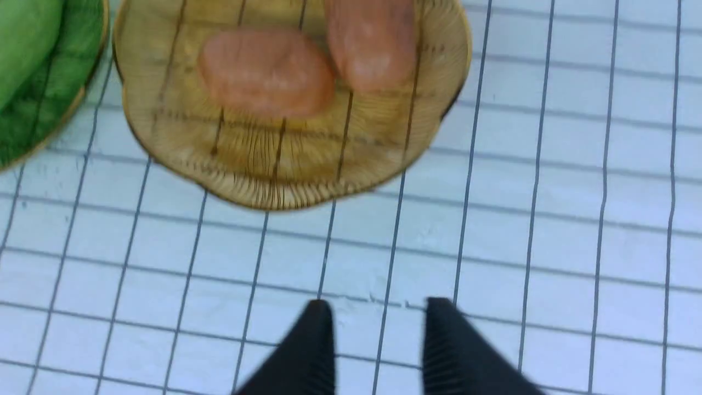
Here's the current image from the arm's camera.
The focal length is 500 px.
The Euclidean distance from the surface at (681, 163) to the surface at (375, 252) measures 23.2 cm.
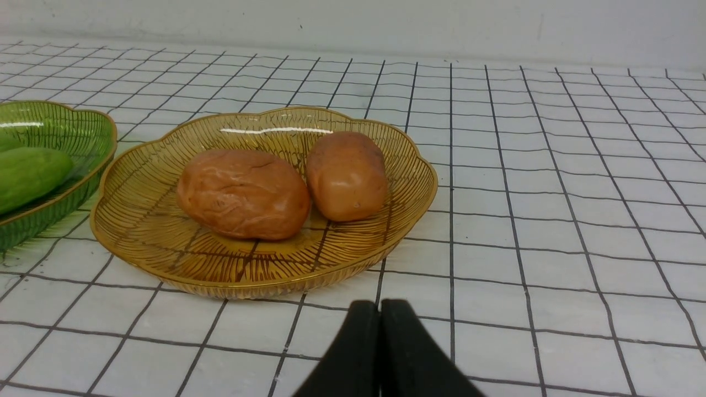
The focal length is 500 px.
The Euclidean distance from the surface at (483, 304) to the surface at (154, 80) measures 52.3 cm.
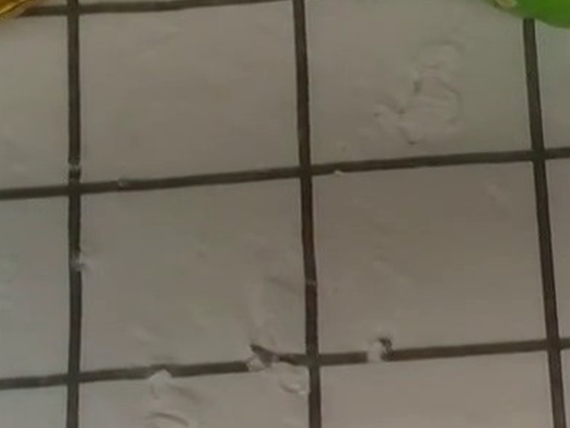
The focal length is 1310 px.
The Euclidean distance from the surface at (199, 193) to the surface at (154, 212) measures 1.0 cm.
